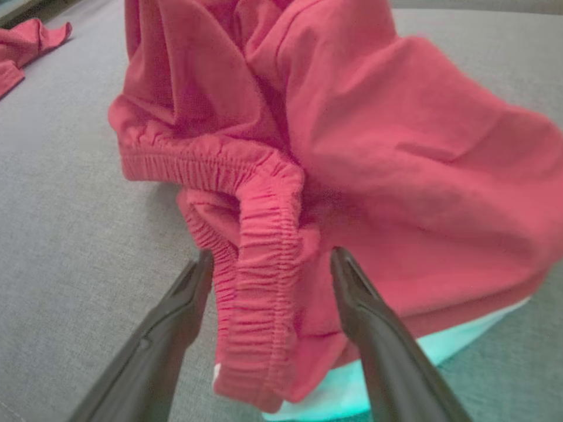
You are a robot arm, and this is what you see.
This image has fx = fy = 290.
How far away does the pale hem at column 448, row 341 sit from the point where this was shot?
Its depth is about 0.114 m.
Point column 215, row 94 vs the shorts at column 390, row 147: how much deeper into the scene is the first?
Approximately 0.022 m.
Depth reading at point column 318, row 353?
That's 0.104 m.
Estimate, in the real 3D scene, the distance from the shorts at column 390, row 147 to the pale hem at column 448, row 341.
About 0.081 m.
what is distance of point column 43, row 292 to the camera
0.170 m from the camera.
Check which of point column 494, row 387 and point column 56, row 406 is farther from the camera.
The more distant is point column 56, row 406.
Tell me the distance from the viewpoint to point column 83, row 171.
I'd estimate 0.219 m.
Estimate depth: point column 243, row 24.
0.127 m from the camera.
